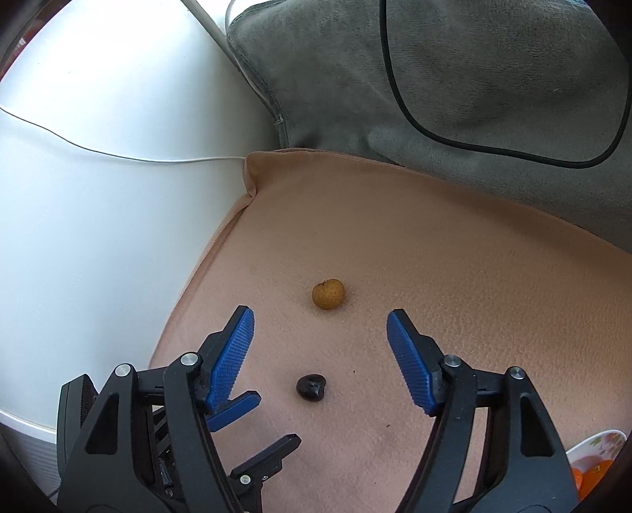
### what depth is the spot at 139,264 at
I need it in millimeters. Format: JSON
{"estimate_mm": 229}

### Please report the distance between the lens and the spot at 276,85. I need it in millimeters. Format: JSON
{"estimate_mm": 223}

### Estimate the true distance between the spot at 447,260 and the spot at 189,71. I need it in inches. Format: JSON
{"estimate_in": 12.6}

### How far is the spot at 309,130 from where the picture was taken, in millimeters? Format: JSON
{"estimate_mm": 262}

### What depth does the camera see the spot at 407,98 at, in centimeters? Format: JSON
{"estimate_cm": 14.6}

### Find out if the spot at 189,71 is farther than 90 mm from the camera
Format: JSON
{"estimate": true}

